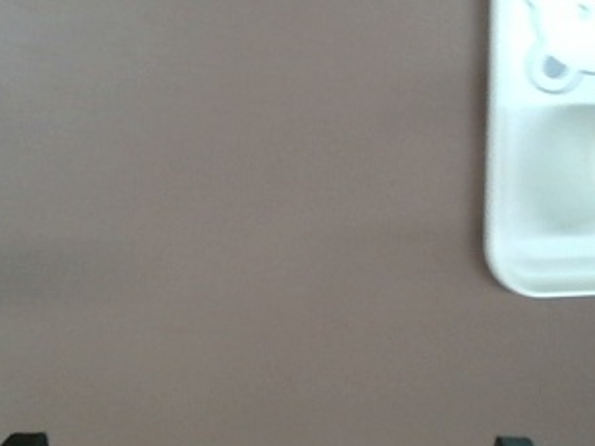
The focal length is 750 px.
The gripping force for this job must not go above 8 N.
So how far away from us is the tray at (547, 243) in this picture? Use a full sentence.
Relative to the camera, the tray at (547, 243) sits at a depth of 43.7 centimetres.
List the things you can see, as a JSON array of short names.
["white tray", "brown surface", "dark gripper tips"]
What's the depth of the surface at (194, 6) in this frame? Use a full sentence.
The distance between the camera and the surface at (194, 6) comes out to 40.7 centimetres.
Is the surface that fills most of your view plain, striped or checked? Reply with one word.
Plain
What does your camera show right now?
A white tray with a raised, rounded ear-like shape is partly in view at the right of a plain brown surface, with two dark tips at the bottom edge that are probably my gripper's.
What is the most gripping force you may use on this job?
8 N
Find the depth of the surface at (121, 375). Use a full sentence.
From the lens, the surface at (121, 375) is about 45.1 centimetres away.
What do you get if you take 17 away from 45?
Taking 17 away from 45 leaves 28.
